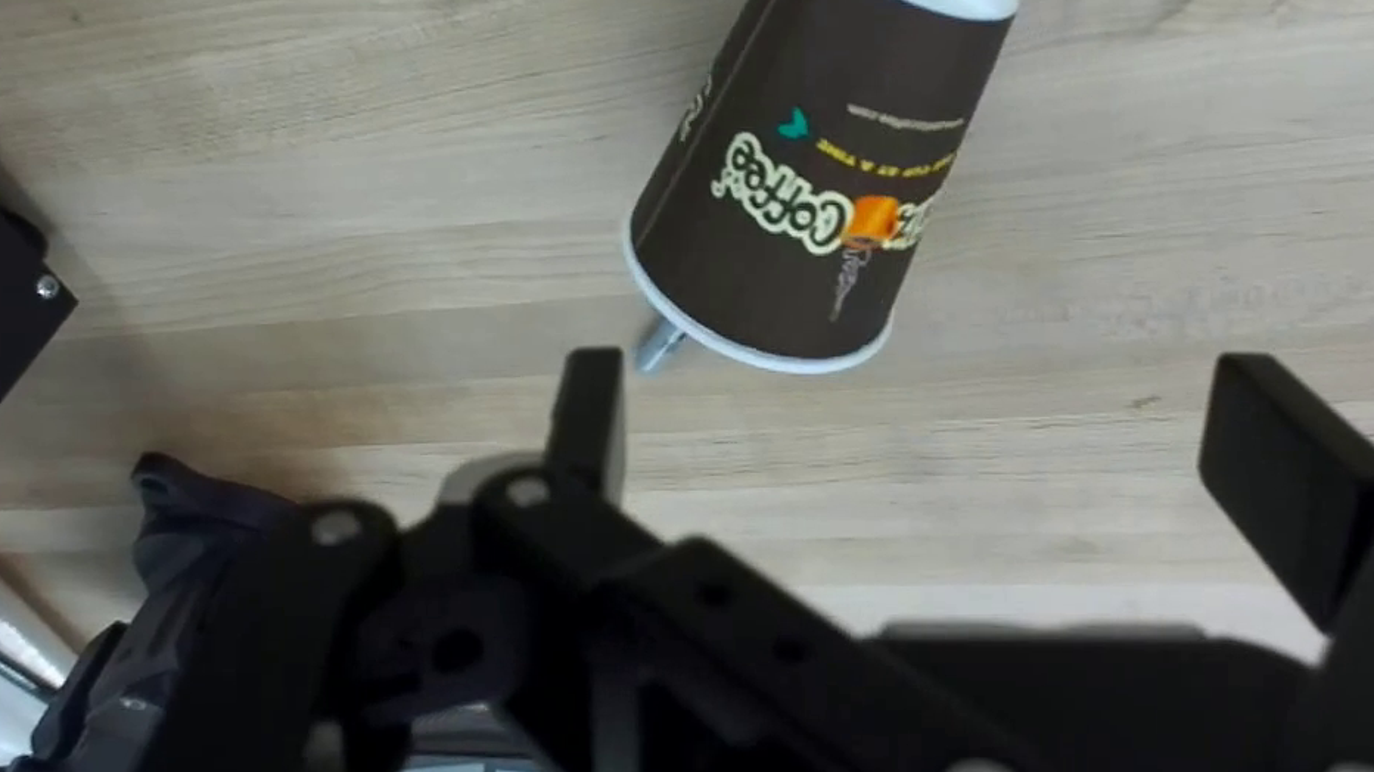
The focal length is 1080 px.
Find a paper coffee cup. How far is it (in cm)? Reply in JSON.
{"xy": [798, 180], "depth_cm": 26.4}
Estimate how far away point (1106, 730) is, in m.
0.085
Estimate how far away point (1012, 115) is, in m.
0.336
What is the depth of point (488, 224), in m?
0.398
